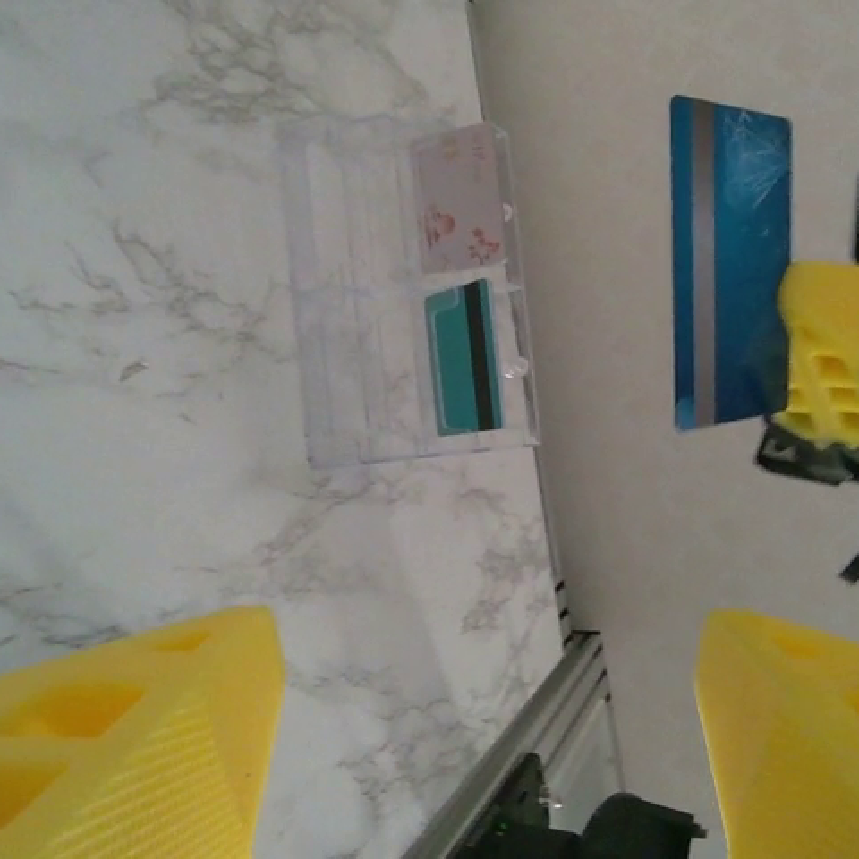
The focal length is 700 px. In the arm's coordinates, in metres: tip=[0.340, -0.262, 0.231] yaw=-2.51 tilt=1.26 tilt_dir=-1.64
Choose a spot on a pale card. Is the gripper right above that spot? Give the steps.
Pale card: pixel (459, 179)
Where the gripper would land: left of the image
Gap right in the image: about 0.222 m
Gap up in the image: about 0.268 m
Image right, in the arm's axes = (cos(yaw), sin(yaw)) = (cos(-2.51), sin(-2.51)) = (-0.807, -0.590)
Image up, in the arm's axes = (-sin(yaw), cos(yaw)) = (0.590, -0.807)
Move = gap right * image right + gap up * image up = 0.222 * (-0.807, -0.590) + 0.268 * (0.590, -0.807) = (-0.021, -0.347) m
Goal = tip + move = (0.340, -0.262) + (-0.021, -0.347) = (0.319, -0.609) m
Length of the move = sqrt((-0.021)^2 + (-0.347)^2) = 0.348 m
Lined up (within 0.02 m)? 0.348 >= 0.02, so no
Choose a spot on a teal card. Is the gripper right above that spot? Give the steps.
Teal card: pixel (464, 358)
Where the gripper would land: left of the image
Gap right in the image: about 0.239 m
Gap up in the image: about 0.157 m
Image right, in the arm's axes = (cos(yaw), sin(yaw)) = (cos(-2.51), sin(-2.51)) = (-0.807, -0.590)
Image up, in the arm's axes = (-sin(yaw), cos(yaw)) = (0.590, -0.807)
Move = gap right * image right + gap up * image up = 0.239 * (-0.807, -0.590) + 0.157 * (0.590, -0.807) = (-0.100, -0.268) m
Goal = tip + move = (0.340, -0.262) + (-0.100, -0.268) = (0.240, -0.530) m
Length of the move = sqrt((-0.100)^2 + (-0.268)^2) = 0.286 m
Lined up (within 0.02 m)? 0.286 >= 0.02, so no
